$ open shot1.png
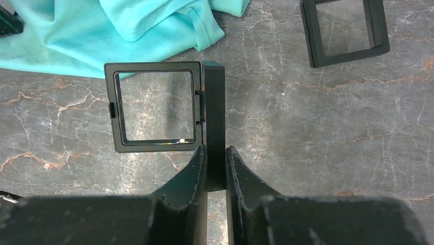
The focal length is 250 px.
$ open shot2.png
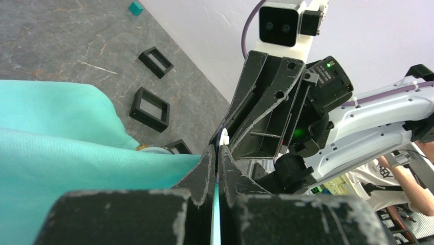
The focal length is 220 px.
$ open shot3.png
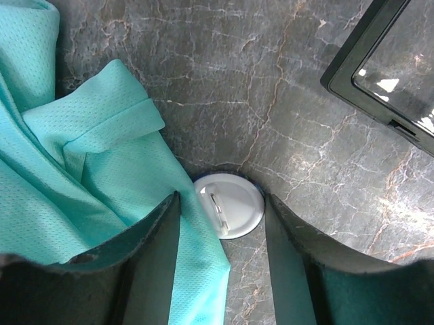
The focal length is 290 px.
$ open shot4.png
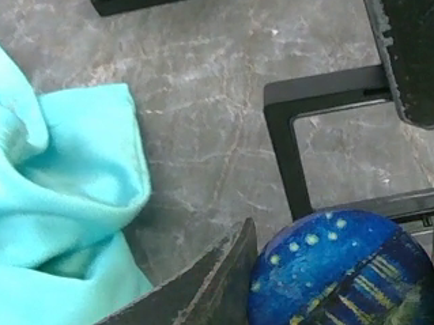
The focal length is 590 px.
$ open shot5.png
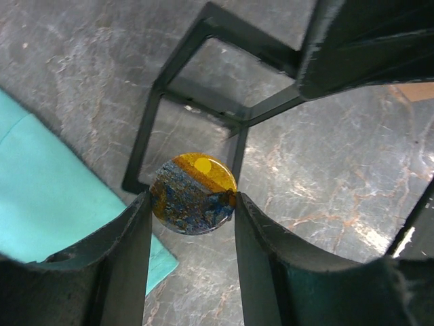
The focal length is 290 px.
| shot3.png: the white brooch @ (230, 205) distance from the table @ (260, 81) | 64mm. |
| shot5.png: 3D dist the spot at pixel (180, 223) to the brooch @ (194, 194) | 17mm. |
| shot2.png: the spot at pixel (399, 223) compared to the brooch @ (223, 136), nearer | The brooch @ (223, 136). |
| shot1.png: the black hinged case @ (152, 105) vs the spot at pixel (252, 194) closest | The spot at pixel (252, 194). |
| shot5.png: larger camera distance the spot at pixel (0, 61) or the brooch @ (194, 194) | The spot at pixel (0, 61). |
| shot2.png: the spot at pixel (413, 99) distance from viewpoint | 340mm. |
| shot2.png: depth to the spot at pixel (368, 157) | 434mm. |
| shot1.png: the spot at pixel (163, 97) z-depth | 265mm. |
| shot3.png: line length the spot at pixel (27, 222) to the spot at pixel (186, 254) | 71mm. |
